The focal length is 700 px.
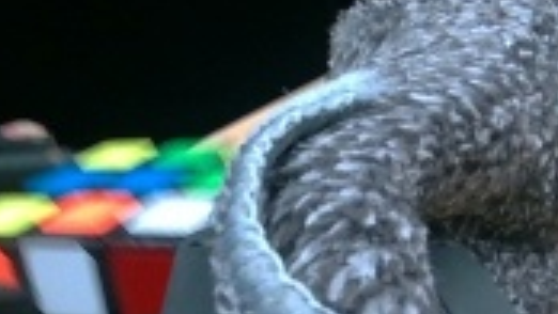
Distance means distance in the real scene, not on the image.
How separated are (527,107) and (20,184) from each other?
14.0 cm

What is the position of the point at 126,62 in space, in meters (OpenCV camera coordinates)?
(-0.225, -0.137, 1.044)

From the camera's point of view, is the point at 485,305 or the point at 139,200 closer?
the point at 485,305

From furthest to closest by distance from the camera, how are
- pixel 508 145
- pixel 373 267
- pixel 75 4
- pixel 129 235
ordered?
1. pixel 75 4
2. pixel 129 235
3. pixel 508 145
4. pixel 373 267

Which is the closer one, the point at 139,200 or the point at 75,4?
the point at 139,200

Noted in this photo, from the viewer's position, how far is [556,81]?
98 millimetres

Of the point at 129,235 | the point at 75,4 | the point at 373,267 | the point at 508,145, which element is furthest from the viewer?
the point at 75,4

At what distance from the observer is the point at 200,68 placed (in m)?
1.15

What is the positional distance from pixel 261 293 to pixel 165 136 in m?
1.06

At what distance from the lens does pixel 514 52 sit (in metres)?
0.10

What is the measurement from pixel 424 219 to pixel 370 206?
1.9 centimetres

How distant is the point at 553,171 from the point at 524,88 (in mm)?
13

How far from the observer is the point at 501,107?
90 mm

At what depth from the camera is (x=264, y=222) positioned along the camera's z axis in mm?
76

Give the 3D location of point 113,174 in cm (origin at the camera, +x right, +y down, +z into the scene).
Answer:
(-3.5, 0.4, 14.6)

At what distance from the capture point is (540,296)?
103 mm

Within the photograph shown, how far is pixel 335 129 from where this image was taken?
0.08 meters

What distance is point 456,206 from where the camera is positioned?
0.299ft

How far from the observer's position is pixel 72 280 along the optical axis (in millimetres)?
114

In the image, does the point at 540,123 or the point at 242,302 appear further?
the point at 540,123

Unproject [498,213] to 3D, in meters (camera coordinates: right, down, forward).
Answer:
(0.030, 0.008, 0.096)

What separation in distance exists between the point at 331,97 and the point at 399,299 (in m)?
0.03
